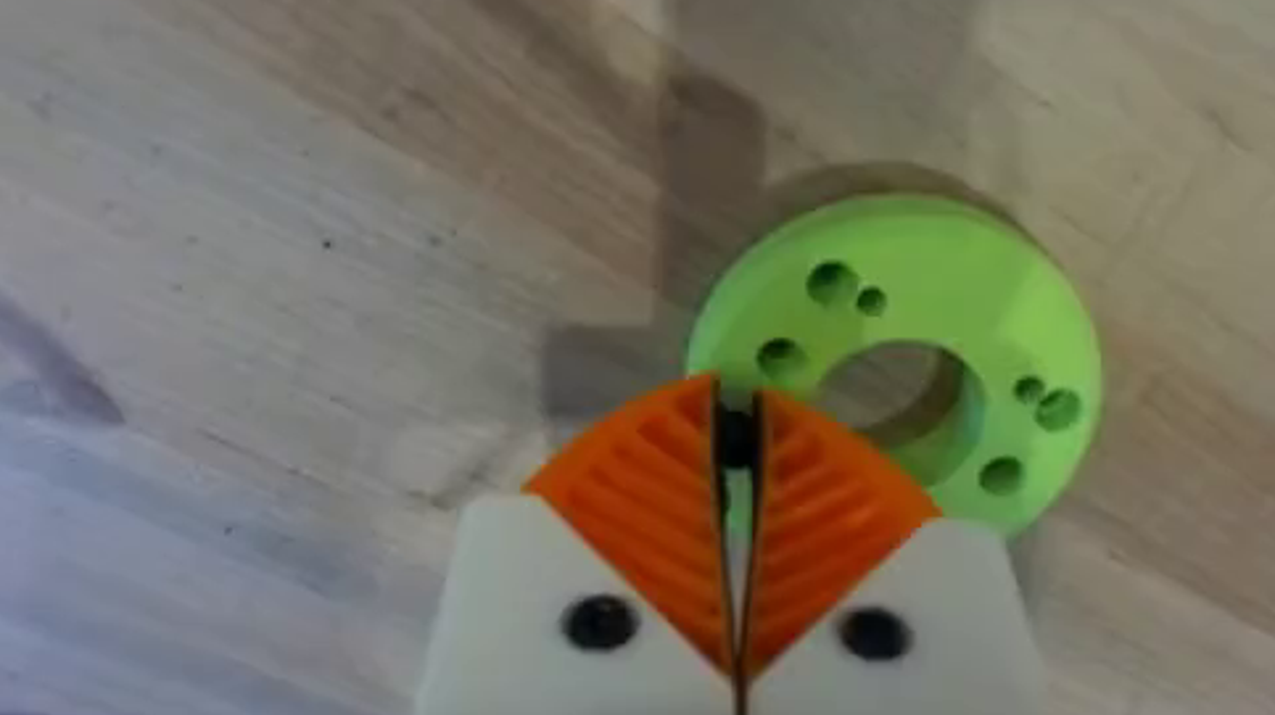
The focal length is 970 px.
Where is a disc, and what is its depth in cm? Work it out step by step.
Position in the image: (975, 352)
Edge pixels: (753, 245), (1094, 431)
Span in the image = sqrt((1094 - 753)^2 + (431 - 245)^2) = 388 px
True span: about 8.1 cm
Distance from the camera = focal length * true span / span in the image = 970 * 8.1 / 388 = 20.2 cm
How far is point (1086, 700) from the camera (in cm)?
26.6
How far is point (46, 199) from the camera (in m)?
0.19
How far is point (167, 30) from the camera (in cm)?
18.1
